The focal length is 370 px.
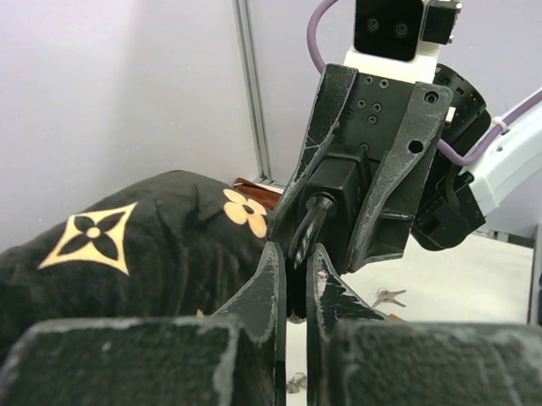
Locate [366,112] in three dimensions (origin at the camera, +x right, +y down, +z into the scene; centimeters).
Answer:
(5.7, -5.4, 21.4)

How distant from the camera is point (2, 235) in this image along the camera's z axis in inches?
23.83

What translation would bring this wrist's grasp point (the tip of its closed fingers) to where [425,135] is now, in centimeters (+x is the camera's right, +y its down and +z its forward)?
(7.0, -5.5, 3.9)

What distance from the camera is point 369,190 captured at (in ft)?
0.571

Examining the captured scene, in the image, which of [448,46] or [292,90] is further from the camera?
[292,90]

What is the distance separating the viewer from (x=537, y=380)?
0.098 ft

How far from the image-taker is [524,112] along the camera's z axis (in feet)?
1.038

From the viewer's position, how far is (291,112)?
0.969 meters

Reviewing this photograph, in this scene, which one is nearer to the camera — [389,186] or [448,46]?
[389,186]

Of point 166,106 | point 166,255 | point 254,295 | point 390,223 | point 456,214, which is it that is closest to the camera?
point 254,295

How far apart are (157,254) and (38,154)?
0.269 meters

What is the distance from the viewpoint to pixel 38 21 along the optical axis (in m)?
0.576

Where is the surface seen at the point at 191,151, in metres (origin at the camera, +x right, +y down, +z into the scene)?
(-0.184, -0.121, 0.883)

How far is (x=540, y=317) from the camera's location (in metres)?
0.546

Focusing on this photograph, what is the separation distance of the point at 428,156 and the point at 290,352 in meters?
0.165

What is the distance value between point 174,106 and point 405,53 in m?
0.670

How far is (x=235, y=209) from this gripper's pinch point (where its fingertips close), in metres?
0.513

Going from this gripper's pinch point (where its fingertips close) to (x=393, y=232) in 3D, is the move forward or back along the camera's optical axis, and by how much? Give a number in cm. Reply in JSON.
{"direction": "forward", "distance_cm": 5.3}

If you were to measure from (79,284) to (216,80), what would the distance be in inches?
22.90

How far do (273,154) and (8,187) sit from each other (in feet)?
2.123

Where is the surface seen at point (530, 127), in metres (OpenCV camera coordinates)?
(0.232, -0.068, 0.305)

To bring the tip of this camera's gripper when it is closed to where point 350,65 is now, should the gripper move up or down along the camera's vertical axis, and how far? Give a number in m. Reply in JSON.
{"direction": "up", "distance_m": 0.107}

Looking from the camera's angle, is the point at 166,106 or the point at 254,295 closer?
the point at 254,295

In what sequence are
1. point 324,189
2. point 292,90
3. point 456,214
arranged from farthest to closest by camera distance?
point 292,90
point 456,214
point 324,189

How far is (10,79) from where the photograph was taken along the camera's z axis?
56.7 cm

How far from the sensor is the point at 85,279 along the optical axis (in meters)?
0.491

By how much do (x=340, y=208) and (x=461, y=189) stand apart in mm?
196
